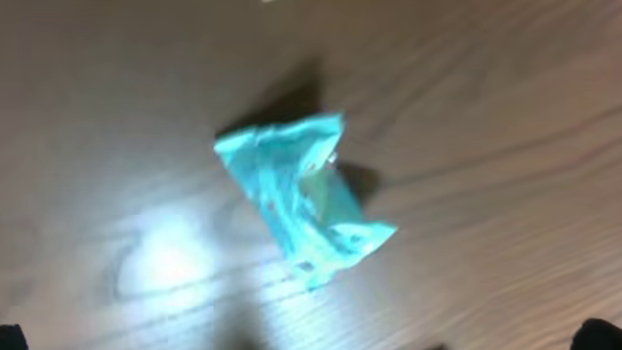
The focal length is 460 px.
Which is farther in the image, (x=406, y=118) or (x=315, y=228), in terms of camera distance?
(x=406, y=118)

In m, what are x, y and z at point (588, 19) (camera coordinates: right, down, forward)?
(0.190, -0.106, 0.323)

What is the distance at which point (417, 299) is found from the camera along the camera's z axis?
0.378 meters

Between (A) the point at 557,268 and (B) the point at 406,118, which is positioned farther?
(A) the point at 557,268

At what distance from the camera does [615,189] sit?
0.374 m

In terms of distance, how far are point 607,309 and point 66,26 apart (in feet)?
1.598

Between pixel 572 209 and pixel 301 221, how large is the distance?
23.5 centimetres

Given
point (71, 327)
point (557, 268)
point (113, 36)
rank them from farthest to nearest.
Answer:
point (557, 268) > point (71, 327) > point (113, 36)

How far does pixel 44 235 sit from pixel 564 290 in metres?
0.419

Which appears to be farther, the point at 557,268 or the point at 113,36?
the point at 557,268

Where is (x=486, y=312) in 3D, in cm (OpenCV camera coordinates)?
(15.0, 11.9, 39.5)

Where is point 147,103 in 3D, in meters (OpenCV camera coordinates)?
(-0.104, -0.046, 0.294)

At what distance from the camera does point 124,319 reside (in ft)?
1.120

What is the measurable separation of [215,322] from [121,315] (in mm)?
70

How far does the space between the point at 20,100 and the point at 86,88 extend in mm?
40

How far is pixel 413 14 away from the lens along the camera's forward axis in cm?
30.3

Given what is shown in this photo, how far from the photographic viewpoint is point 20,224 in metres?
0.306

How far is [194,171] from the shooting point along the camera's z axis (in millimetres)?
313

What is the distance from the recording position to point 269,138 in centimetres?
29.2

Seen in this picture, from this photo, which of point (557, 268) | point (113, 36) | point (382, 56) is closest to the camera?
point (113, 36)

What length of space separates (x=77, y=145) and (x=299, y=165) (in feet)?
0.479

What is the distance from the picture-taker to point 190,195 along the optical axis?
318 mm

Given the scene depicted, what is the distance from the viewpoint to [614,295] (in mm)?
413
